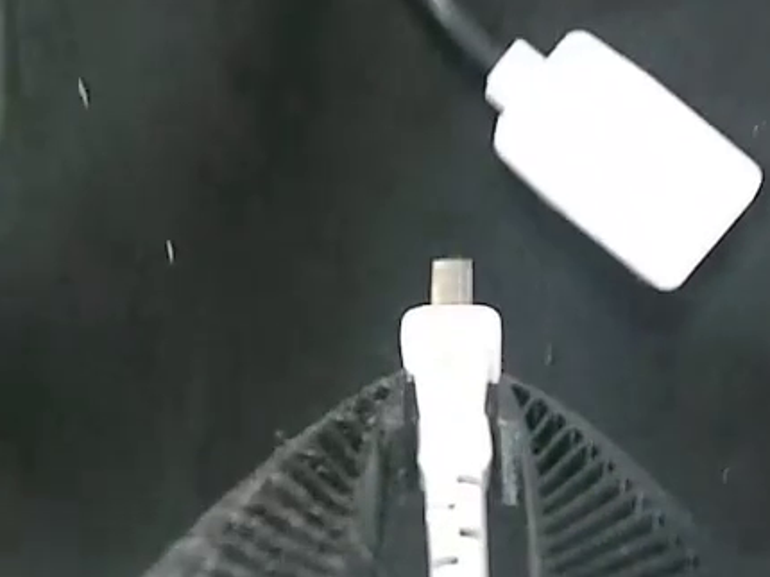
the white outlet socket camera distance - 15.8 centimeters.
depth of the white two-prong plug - 12.6 centimeters.
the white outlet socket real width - 3.2 centimeters.
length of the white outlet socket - 5.7 centimeters.
